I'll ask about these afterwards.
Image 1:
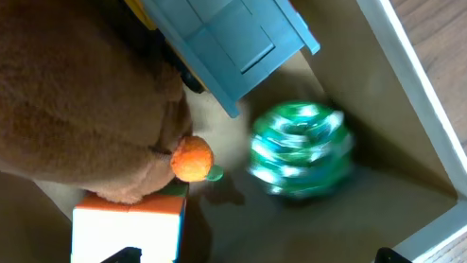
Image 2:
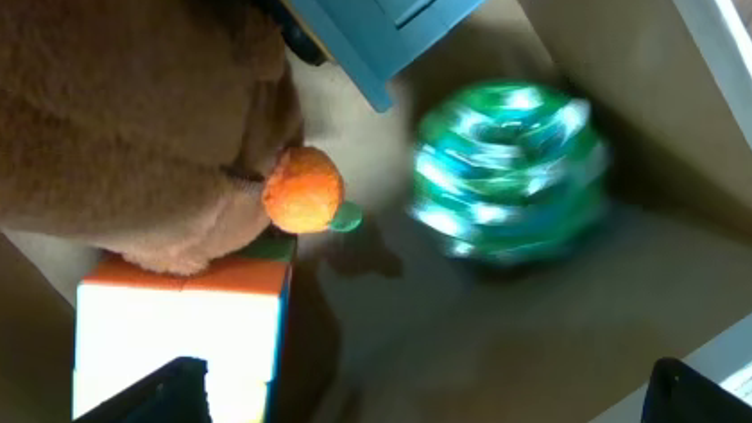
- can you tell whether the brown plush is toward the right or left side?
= left
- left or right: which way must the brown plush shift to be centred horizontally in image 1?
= right
